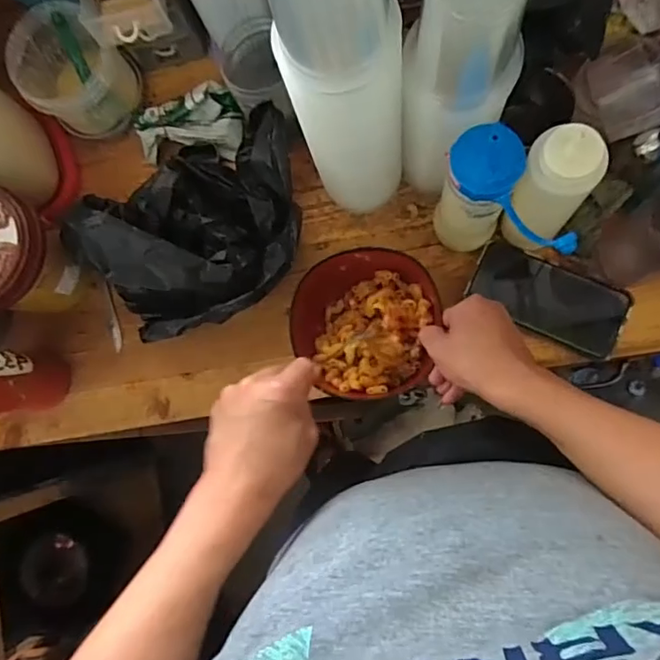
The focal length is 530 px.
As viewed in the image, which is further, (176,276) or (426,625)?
(176,276)

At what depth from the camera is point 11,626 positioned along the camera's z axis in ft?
3.889

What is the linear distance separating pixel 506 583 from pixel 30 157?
0.640 meters

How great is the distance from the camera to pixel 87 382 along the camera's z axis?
25.00 inches

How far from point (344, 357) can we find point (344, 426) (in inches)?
32.61

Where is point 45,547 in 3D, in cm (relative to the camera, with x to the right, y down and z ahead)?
(-69.4, 53.0, 127.3)

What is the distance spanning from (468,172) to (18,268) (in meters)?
0.439

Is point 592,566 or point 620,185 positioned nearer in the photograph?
point 592,566

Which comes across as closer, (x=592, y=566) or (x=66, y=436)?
(x=592, y=566)

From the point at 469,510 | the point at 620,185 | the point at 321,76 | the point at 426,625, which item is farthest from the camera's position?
the point at 620,185

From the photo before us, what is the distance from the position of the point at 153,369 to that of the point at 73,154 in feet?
0.937

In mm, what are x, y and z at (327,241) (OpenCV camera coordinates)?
(-3, -104, 617)

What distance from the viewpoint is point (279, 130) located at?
1.645ft

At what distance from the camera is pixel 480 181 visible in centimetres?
43.1

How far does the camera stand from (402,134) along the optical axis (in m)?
0.519

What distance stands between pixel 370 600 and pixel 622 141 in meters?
0.489

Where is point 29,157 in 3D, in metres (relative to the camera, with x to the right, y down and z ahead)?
(-0.343, -0.197, 0.604)

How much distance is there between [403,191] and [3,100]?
0.453 m

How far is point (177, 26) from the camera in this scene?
0.594 meters

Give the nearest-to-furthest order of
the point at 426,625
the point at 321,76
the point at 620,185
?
1. the point at 426,625
2. the point at 321,76
3. the point at 620,185

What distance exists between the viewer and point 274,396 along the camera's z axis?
39.2 cm

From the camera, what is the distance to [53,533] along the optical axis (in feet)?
4.237

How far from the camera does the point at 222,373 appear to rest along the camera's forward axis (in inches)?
24.09
